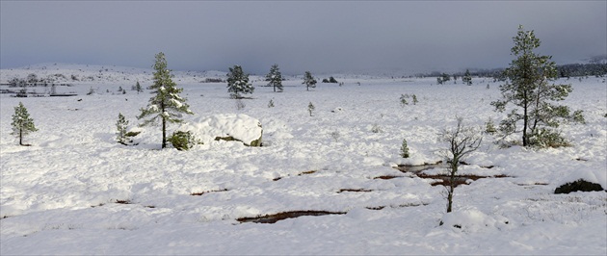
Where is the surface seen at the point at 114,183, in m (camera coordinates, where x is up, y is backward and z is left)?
(-3.07, -19.61, 10.51)

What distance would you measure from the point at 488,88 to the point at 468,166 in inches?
2343

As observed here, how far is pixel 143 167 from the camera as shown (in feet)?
74.2

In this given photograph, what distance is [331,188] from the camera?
18297 mm

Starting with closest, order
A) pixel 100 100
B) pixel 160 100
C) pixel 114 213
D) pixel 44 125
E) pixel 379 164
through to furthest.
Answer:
1. pixel 114 213
2. pixel 379 164
3. pixel 160 100
4. pixel 44 125
5. pixel 100 100

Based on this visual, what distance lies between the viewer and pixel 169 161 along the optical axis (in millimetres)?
24219

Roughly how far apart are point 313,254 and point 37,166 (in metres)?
21.4

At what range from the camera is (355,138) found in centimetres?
3023

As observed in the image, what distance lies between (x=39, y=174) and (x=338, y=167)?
59.2 ft

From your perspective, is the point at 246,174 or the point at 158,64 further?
the point at 158,64

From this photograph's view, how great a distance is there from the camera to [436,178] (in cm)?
1972

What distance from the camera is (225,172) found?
21.6 meters

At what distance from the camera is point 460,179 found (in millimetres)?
19266

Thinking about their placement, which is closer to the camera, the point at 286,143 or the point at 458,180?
the point at 458,180

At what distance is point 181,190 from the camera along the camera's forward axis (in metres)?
18.5

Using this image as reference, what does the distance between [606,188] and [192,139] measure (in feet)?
82.3

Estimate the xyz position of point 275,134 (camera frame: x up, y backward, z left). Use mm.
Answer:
(-588, -33156, 2667)

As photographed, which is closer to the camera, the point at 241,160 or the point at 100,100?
the point at 241,160

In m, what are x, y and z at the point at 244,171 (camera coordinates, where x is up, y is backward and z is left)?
(-2.70, -21.77, 3.65)

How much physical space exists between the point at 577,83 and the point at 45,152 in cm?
9618

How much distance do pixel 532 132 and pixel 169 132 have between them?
1164 inches

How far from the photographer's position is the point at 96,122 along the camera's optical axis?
135ft

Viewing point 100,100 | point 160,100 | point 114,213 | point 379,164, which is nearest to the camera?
point 114,213
